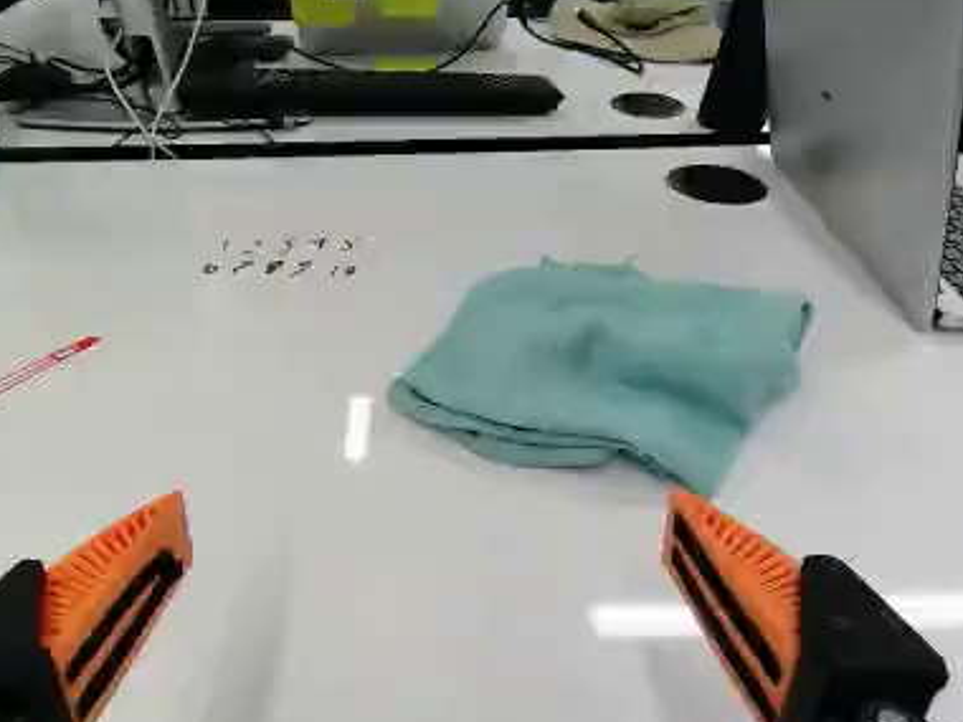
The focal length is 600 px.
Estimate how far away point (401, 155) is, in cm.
62.5
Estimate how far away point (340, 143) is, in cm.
64.4
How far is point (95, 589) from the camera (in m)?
0.133
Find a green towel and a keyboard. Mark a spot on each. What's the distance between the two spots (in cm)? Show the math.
Green towel: pixel (566, 363), depth ≈ 32.3 cm
Keyboard: pixel (247, 92), depth ≈ 67.4 cm
Gap in the image plane ≈ 41.2 cm
Depth gap = 67.4 - 32.3 = 35.1 cm
Straight-line distance = sqrt(gap in the image plane^2 + depth gap^2) = sqrt(41.2^2 + 35.1^2) = 54.1 cm
